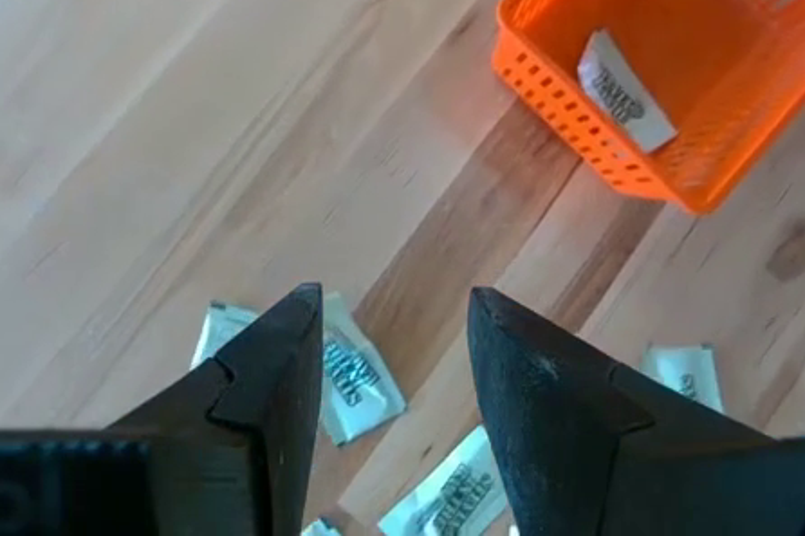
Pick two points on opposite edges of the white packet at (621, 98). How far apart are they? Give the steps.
True span ≈ 5.8 cm
Edges: (586, 47), (656, 148)
Span in the image = sqrt((656 - 586)^2 + (148 - 47)^2) = 123 px
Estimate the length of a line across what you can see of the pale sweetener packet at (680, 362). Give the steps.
True span ≈ 3.5 cm
Edges: (649, 348), (718, 380)
Span in the image = sqrt((718 - 649)^2 + (380 - 348)^2) = 76 px
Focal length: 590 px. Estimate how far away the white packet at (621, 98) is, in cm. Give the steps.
Depth = focal length * true span / span in the image = 590 * 5.8 / 123 = 27.8 cm
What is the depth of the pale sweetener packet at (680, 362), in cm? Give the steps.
Depth = focal length * true span / span in the image = 590 * 3.5 / 76 = 27.2 cm
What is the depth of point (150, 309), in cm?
25.3
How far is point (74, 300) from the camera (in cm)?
25.0
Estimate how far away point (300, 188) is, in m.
0.265
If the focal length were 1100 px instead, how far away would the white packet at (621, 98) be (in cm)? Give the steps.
Depth = focal length * true span / span in the image = 1100 * 5.8 / 123 = 51.9 cm
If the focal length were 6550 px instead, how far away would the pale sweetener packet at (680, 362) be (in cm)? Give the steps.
Depth = focal length * true span / span in the image = 6550 * 3.5 / 76 = 301.6 cm
